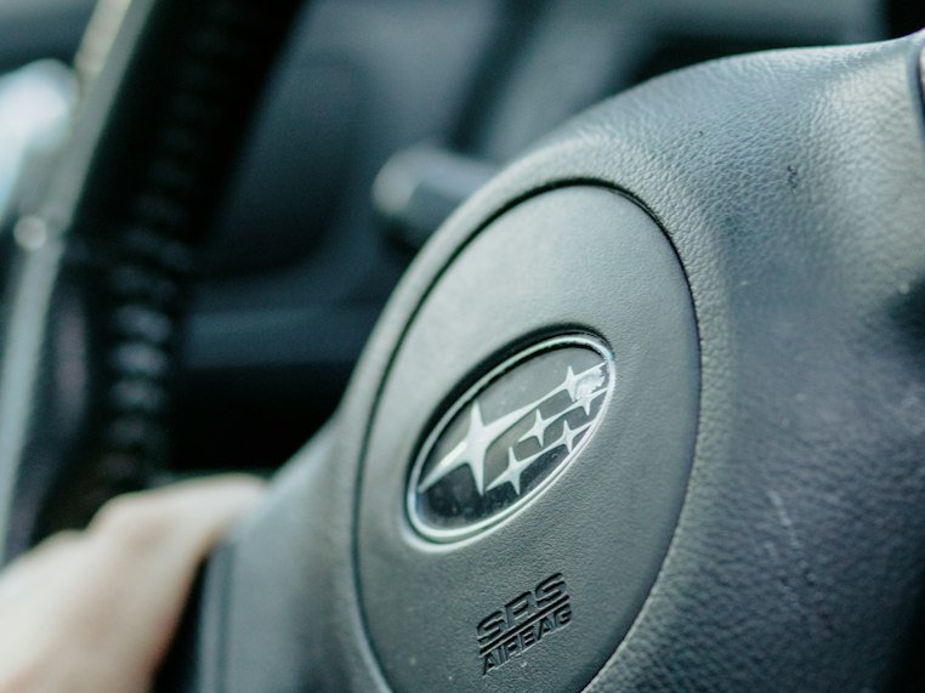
- the oval chrome badge at x=509, y=437 depth estimate: 49 cm.
- the horn pad at x=528, y=464 vs the point at x=143, y=238 nearer: The horn pad at x=528, y=464.
- the point at x=474, y=382 distance to camera: 51 cm.
- the point at x=443, y=498 z distance from camera: 50 cm.
